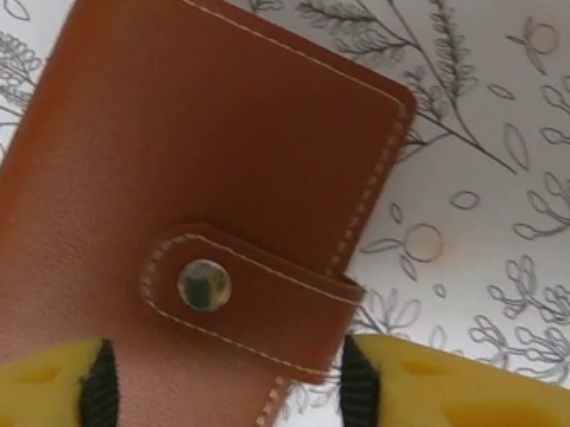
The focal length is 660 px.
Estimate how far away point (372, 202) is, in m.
0.13
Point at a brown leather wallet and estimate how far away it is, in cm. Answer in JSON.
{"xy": [184, 204], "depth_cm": 12.8}
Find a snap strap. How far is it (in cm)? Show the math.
Pixel: (242, 286)
Edges: (224, 345), (265, 253)
Apparent size = √((265 - 224)² + (345 - 253)²) = 101 px
True size ≈ 2.0 cm
Distance from the camera = focal length × true size / apparent size = 660 × 2.0 / 101 = 13.1 cm
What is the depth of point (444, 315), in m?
0.15
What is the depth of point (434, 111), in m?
0.15
